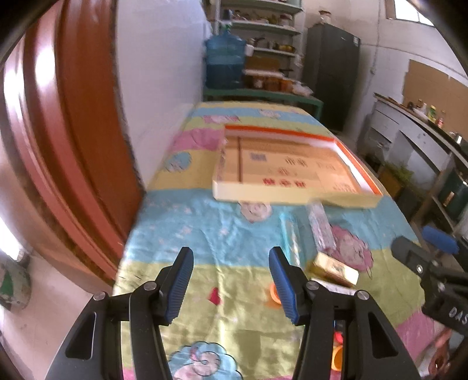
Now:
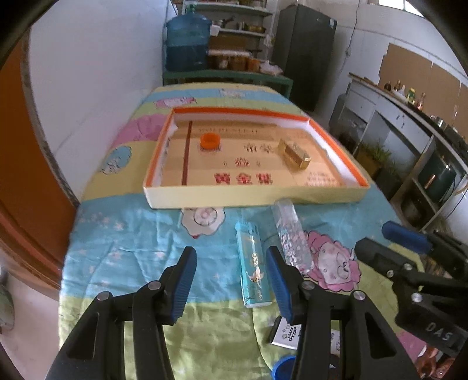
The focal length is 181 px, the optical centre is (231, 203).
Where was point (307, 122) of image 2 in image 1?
[334, 142]
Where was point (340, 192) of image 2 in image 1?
[358, 199]
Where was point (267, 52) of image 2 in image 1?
[297, 72]
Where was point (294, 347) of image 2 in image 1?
hidden
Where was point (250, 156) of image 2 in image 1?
[289, 167]
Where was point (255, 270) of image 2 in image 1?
[296, 246]
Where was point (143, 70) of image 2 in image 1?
[189, 86]
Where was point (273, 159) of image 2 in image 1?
[306, 171]
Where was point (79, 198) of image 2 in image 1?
[146, 188]
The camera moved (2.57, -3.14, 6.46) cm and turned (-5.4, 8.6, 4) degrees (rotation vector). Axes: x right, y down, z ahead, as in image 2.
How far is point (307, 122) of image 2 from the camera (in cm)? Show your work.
In image 1: (334, 142)
Lens distortion: too large to triangulate
Depth ≈ 35.5 cm
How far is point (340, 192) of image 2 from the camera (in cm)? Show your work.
In image 1: (358, 199)
Lens distortion: too large to triangulate
Depth ≈ 20.6 cm
